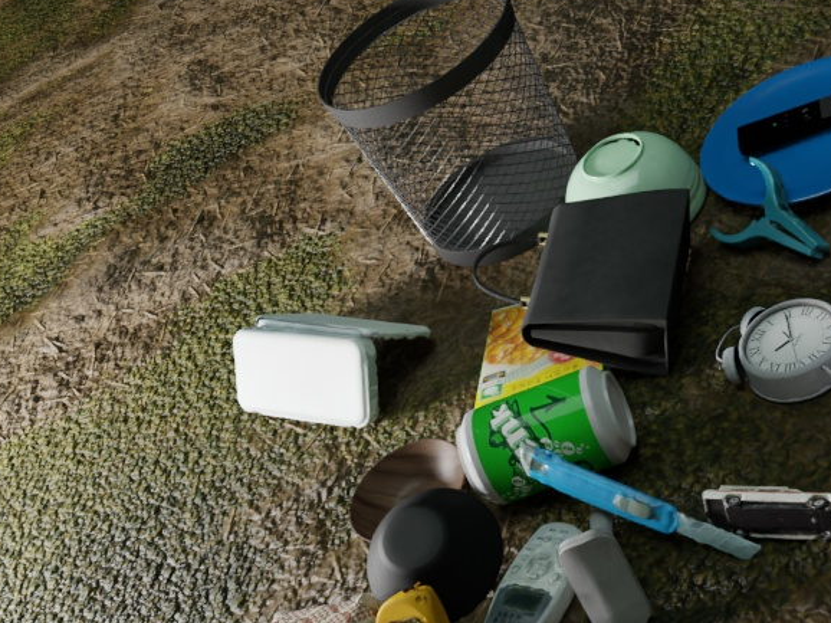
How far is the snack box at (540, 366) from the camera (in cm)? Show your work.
Edge pixels: (474, 404), (601, 364)
Actual span across the line of sight ≈ 12.6 cm
Span in pixels = √((601 − 474)² + (404 − 364)²) = 133 px
Focal length ≈ 1320 px
Distance = focal length × actual span / span in pixels = 1320 × 12.6 / 133 = 125.1 cm
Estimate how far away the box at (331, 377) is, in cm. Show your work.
Edge pixels: (257, 318), (428, 338)
Actual span across the line of sight ≈ 18.1 cm
Span in pixels = √((428 − 257)² + (338 − 318)²) = 172 px
Distance = focal length × actual span / span in pixels = 1320 × 18.1 / 172 = 138.9 cm
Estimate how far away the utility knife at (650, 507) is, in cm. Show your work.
Edge pixels: (518, 455), (752, 558)
Actual span across the line of sight ≈ 20.4 cm
Span in pixels = √((752 − 518)² + (558 − 455)²) = 256 px
Distance = focal length × actual span / span in pixels = 1320 × 20.4 / 256 = 105.2 cm
